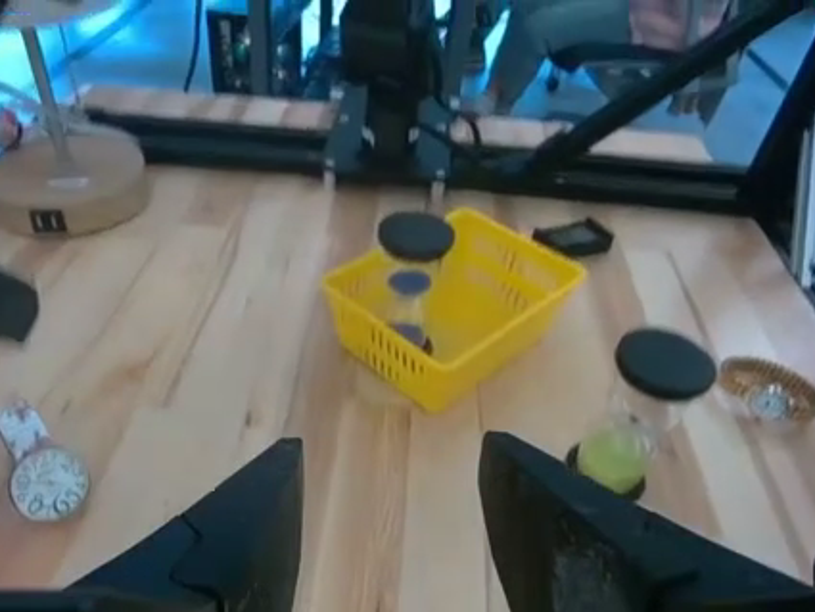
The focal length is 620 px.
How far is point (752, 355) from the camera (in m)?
0.452
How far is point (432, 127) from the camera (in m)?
0.605
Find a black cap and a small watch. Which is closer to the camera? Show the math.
Black cap: pixel (417, 236), depth ≈ 37.0 cm
Small watch: pixel (50, 478), depth ≈ 33.2 cm
Depths: 33.2 < 37.0
Closer to the camera: small watch
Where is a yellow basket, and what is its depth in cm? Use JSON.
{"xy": [505, 281], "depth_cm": 46.9}
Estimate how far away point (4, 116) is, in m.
0.566
